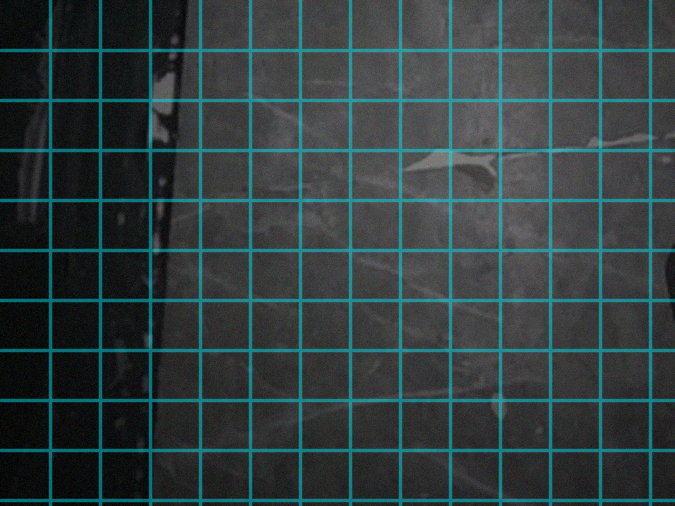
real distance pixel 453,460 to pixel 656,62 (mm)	149
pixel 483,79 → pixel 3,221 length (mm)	216
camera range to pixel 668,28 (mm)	350
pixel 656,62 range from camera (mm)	350
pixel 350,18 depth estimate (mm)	409
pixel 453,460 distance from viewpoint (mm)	355
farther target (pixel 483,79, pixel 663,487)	pixel 483,79
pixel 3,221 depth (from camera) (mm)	461
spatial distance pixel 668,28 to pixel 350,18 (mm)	124
